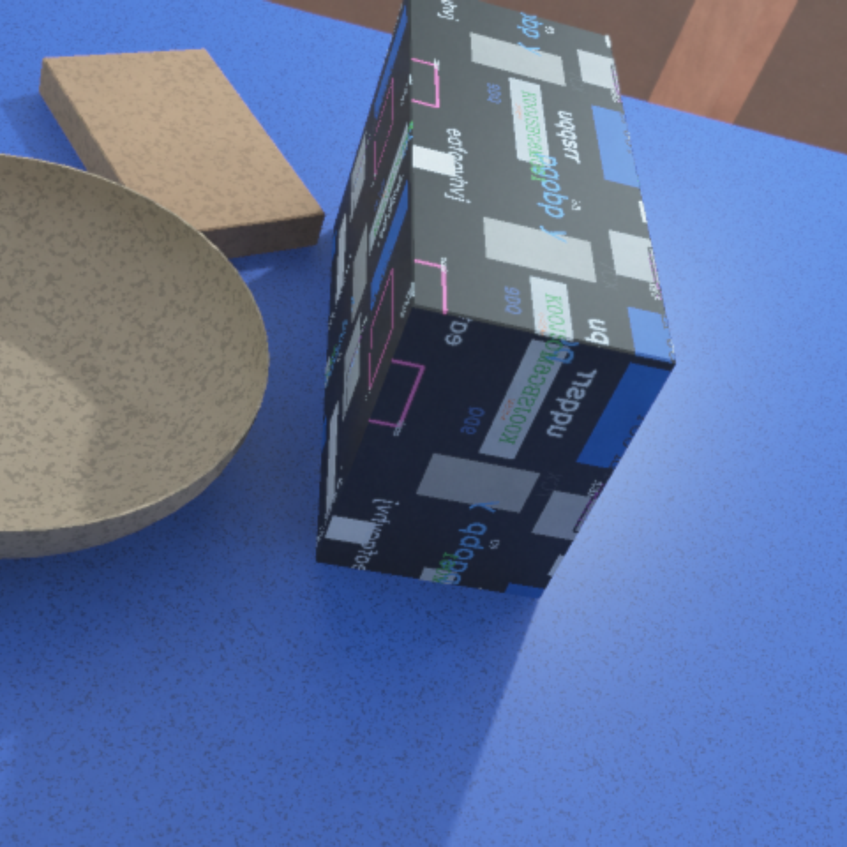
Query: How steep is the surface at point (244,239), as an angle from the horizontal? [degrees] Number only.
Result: 90
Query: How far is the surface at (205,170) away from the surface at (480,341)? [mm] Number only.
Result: 251
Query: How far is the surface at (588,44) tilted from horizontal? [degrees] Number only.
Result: 0
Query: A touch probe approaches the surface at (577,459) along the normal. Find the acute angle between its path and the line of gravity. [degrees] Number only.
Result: 90
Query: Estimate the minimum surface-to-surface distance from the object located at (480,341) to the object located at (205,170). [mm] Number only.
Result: 8
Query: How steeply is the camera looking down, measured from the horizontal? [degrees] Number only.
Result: 43
